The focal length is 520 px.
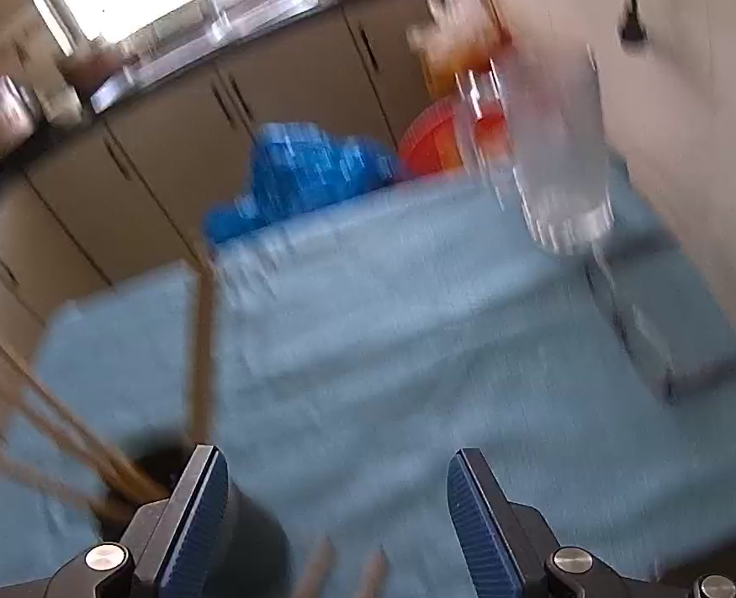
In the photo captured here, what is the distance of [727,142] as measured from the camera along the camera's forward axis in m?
0.409

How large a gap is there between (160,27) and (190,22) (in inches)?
5.07

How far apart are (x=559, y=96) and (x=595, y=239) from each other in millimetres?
129

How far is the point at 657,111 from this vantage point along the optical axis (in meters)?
0.536

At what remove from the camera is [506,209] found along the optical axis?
0.467 m

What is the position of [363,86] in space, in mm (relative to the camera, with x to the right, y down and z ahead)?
(-6, -573, 1311)

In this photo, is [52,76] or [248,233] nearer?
[248,233]

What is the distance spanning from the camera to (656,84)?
50.8 centimetres

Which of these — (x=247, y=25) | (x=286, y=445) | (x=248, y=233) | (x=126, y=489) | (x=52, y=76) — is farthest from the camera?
(x=52, y=76)

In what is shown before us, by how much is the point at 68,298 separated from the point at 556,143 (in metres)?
1.530

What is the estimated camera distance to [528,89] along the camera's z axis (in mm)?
334

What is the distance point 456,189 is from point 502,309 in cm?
17.2

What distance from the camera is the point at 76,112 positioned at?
1.399 meters

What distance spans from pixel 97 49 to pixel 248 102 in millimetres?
683

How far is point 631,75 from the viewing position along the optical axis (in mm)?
565

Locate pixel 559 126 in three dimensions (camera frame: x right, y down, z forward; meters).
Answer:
(0.140, -0.126, 0.344)

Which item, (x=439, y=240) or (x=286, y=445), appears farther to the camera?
(x=439, y=240)

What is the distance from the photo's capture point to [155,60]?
1455 millimetres

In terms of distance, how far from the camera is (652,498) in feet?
0.814

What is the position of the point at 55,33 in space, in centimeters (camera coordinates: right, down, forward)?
(-115.9, -103.1, 150.3)

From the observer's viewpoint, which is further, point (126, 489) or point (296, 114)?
point (296, 114)

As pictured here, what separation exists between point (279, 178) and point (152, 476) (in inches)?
27.53

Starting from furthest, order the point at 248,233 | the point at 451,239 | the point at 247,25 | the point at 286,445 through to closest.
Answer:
the point at 247,25, the point at 248,233, the point at 451,239, the point at 286,445
